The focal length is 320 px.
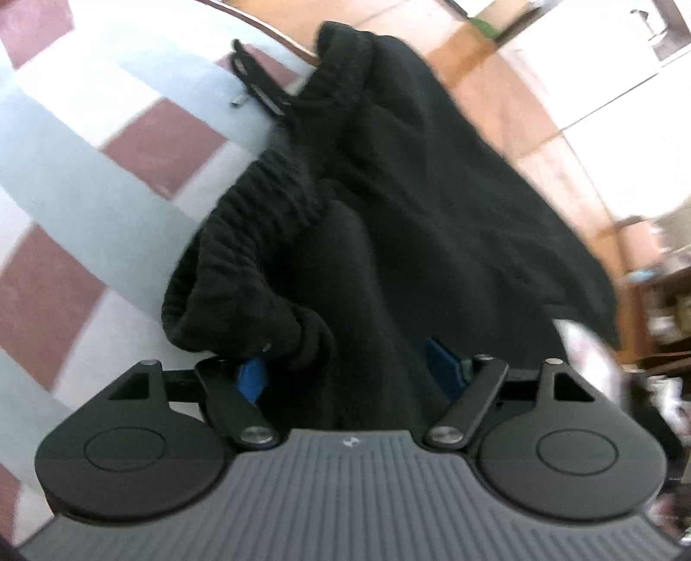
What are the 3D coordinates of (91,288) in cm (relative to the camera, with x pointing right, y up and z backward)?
(-15.2, -0.9, -14.3)

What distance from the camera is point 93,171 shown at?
0.158 m

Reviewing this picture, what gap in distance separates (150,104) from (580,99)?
1439mm

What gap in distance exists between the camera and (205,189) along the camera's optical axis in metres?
0.200

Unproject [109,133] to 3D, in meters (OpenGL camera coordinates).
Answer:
(-0.176, 0.103, -0.168)

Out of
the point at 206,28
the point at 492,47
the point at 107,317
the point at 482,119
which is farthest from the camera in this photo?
the point at 492,47

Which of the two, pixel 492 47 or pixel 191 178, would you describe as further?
pixel 492 47

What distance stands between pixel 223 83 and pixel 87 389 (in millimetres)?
258

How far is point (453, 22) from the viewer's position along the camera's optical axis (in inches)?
28.80

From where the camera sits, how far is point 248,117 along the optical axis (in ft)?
0.769

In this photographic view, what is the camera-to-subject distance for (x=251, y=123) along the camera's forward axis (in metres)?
0.234

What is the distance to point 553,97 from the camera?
3.189 feet

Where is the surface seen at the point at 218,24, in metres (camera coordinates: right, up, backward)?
(-0.142, 0.270, -0.246)

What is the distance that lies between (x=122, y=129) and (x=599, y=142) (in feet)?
5.226

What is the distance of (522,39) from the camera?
0.844 m

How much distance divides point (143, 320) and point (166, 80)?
0.653ft

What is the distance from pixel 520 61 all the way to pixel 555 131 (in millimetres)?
326

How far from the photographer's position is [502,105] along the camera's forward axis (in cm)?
61.9

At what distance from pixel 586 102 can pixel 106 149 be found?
4.915 ft

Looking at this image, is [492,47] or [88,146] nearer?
[88,146]

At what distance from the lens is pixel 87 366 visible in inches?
5.12

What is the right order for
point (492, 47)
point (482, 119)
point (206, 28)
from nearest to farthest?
point (206, 28) < point (482, 119) < point (492, 47)
